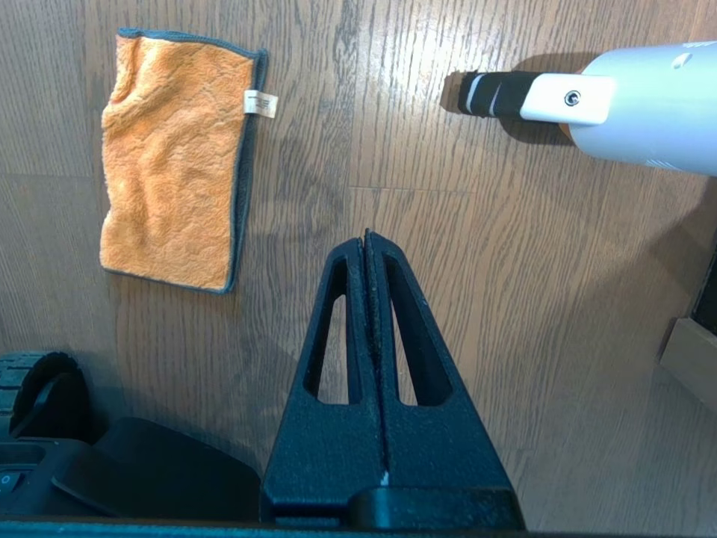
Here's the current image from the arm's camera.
Please tell me the depth of the point at column 650, row 56 as seen from the camera. (Unit: millimetres)
Answer:
About 309 mm.
what depth is the point at column 668, row 193 at
(Unit: millimetres)
Answer:
About 486 mm.
Of the point at column 523, row 139 and the point at column 545, row 417, which has the smaller depth?
Answer:
The point at column 523, row 139.
Camera-to-point at column 680, row 199 range? (Unit: millimetres)
Answer:
About 490 mm.
what depth is the point at column 478, row 67 at
(Unit: millimetres)
Answer:
About 434 mm.
Estimate how far the point at column 523, row 139 lies from the point at column 545, row 417 in the physical scene. (Unit: millimetres)
Answer:
About 325 mm.
What distance is the point at column 585, row 82 from the camera at? (Unit: millimetres)
Answer:
About 320 mm.
